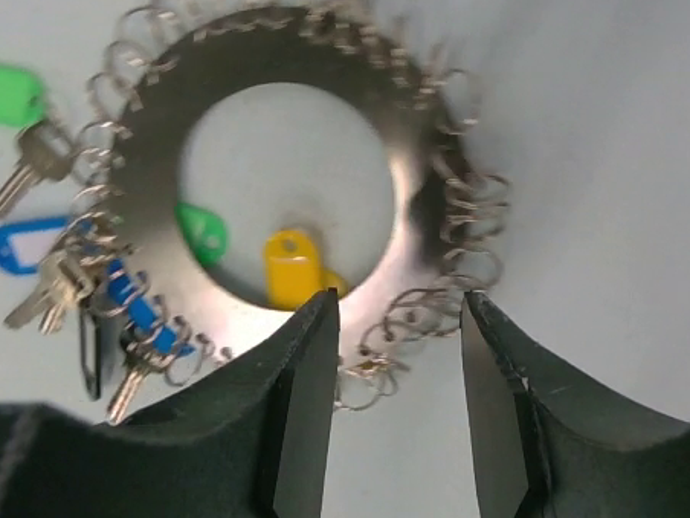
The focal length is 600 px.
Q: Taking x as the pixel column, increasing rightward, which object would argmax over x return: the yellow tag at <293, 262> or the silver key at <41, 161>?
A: the yellow tag
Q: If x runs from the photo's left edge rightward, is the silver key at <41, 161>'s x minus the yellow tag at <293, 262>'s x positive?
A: no
